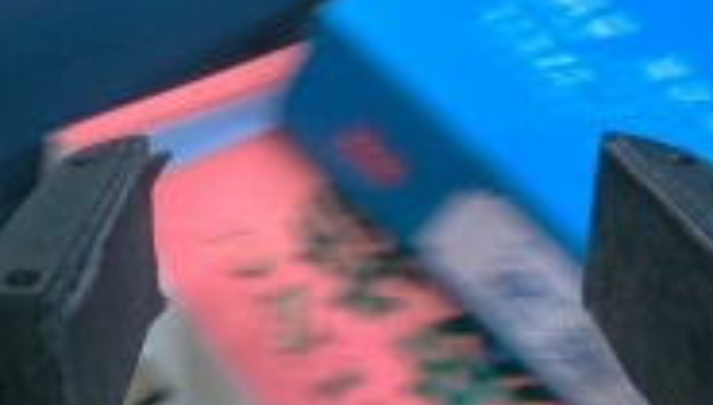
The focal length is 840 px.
Does point 379,202 lie beyond 9 centimeters of the camera? Return a boolean.
Answer: true
For this photo, is point 687,175 or point 117,40 closer to the camera? Tell me briefly.
Answer: It's point 687,175.
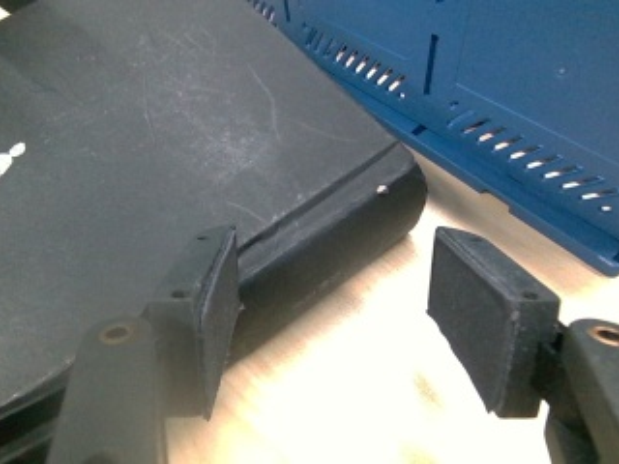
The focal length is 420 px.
Does point 163,316 lie beyond 3 centimeters of the camera? Return a boolean.
Answer: true
For this photo, is point 608,304 or point 298,200 closer to the camera? Tell me briefly.
Answer: It's point 298,200.
